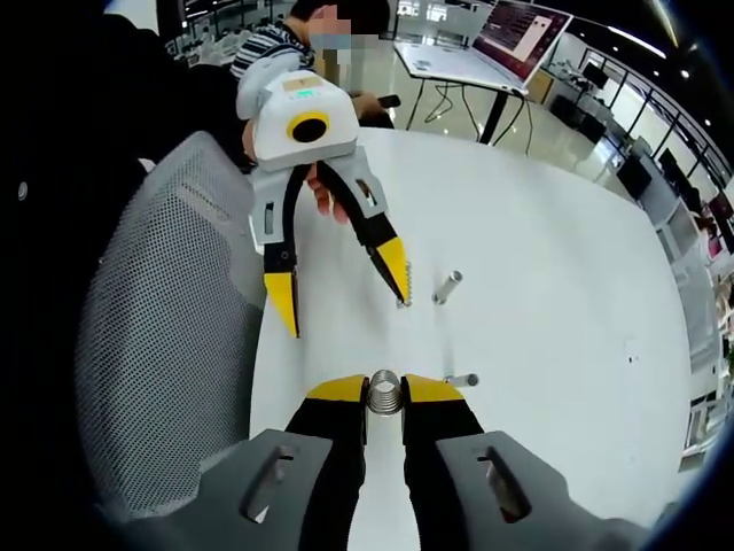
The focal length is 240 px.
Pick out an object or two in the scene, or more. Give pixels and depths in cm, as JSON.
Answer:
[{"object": "spring", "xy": [388, 393], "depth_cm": 10.9}]

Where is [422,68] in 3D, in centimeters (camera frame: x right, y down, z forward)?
(8.9, -39.1, 33.9)

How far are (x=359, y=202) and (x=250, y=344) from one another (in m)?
0.21

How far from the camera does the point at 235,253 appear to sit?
0.823 ft

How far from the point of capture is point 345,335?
245mm

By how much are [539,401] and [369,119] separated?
656mm

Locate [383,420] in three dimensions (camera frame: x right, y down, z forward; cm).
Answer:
(0.7, 14.4, 20.4)

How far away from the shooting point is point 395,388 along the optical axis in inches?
4.37

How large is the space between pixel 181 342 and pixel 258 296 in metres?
0.12

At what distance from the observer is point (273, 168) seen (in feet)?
0.51

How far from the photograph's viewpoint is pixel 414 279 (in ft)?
0.92

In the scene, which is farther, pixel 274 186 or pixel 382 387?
pixel 274 186

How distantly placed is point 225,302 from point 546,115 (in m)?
4.74

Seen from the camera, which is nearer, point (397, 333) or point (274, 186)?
point (274, 186)

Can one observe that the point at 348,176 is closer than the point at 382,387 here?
No

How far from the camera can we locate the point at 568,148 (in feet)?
7.15

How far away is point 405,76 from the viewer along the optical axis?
211.0 cm

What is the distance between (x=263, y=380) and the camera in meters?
0.21
